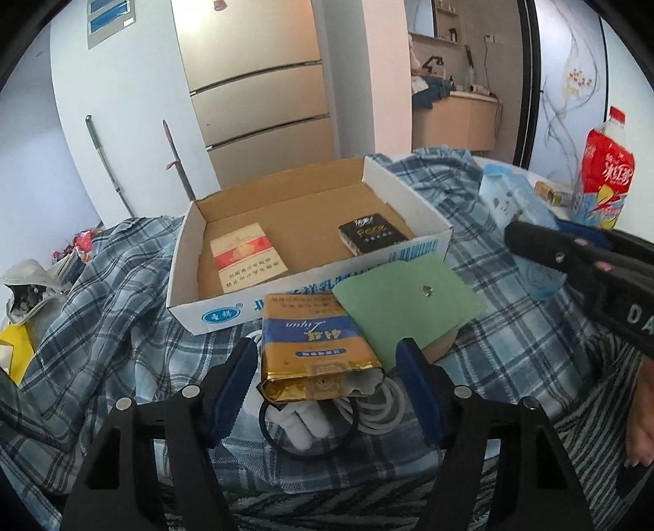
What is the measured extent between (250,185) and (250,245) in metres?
0.11

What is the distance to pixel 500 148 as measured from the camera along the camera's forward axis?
1.38 metres

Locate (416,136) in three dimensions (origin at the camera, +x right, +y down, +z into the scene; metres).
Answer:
(0.524, -0.812, 1.239)

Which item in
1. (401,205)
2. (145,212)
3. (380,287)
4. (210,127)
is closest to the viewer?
(380,287)

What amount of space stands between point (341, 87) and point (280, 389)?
1548 mm

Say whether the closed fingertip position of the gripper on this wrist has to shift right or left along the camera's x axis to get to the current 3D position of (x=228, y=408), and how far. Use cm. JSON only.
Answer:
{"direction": "left", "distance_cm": 3.3}

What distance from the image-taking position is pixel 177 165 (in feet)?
3.07

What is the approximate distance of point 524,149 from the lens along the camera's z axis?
4.164 feet

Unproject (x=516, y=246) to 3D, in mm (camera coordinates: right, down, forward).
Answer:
(99, -15, 104)

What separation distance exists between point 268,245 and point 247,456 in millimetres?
174

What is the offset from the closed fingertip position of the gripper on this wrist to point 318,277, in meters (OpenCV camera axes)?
(-0.006, -0.033, 0.050)

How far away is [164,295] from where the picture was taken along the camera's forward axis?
224 millimetres

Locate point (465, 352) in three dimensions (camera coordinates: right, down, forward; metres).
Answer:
(0.098, 0.055, 0.153)

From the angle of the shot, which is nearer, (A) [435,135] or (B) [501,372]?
(B) [501,372]

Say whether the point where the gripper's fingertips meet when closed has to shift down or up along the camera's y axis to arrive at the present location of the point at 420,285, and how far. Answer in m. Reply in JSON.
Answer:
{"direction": "up", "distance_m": 0.028}

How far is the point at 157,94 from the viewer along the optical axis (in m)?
0.86

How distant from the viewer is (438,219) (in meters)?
0.21

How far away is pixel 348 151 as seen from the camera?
1447 millimetres

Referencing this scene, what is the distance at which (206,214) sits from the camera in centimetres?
29.8

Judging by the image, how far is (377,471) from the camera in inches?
3.97

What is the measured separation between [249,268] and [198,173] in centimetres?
143.3

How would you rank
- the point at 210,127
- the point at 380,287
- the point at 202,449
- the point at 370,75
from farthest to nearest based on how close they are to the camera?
the point at 370,75 > the point at 210,127 > the point at 380,287 > the point at 202,449

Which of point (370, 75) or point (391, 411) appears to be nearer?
point (391, 411)

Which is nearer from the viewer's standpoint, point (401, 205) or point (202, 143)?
point (401, 205)

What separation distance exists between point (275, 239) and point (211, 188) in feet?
4.59

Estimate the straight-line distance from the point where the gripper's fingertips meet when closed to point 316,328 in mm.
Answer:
13

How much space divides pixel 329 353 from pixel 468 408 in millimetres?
72
